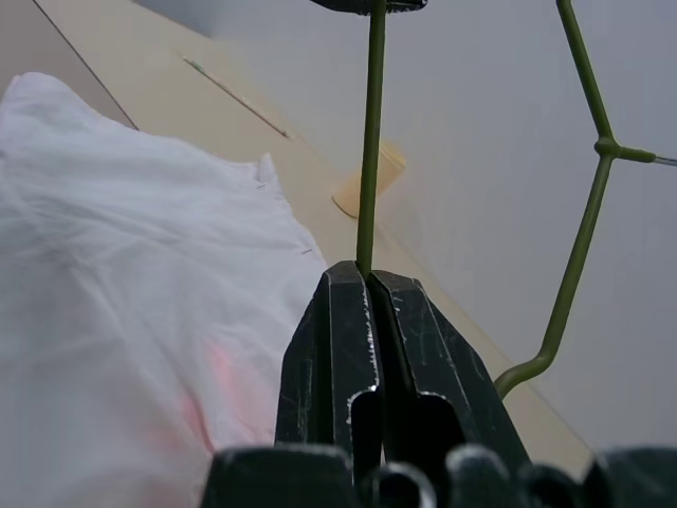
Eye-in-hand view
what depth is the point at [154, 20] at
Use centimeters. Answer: 80.5
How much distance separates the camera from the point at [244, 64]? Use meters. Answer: 0.824
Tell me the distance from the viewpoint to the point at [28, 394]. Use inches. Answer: 7.3
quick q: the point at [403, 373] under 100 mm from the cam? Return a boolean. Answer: true
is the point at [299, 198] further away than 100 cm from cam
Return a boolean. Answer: false
